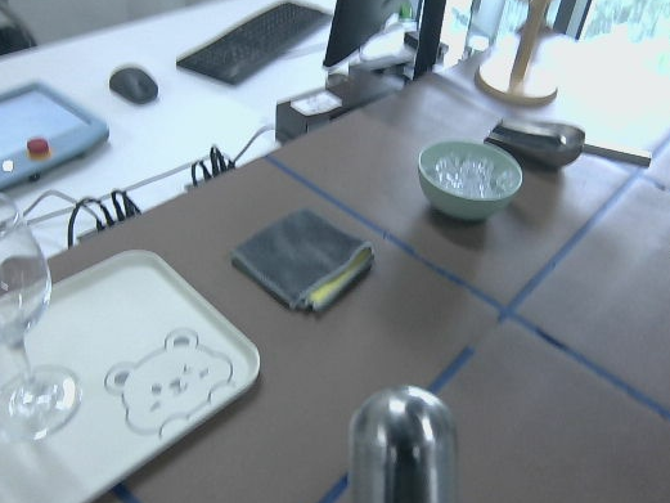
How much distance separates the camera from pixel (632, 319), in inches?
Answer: Maybe 24.3 in.
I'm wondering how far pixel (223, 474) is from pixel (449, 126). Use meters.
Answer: Estimated: 0.562 m.
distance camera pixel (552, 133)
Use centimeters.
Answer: About 77.4 cm from the camera.
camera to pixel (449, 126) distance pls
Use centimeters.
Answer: About 83.5 cm from the camera.
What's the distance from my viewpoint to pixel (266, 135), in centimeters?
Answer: Roughly 92.7 cm from the viewpoint.
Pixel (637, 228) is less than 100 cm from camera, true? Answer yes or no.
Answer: yes
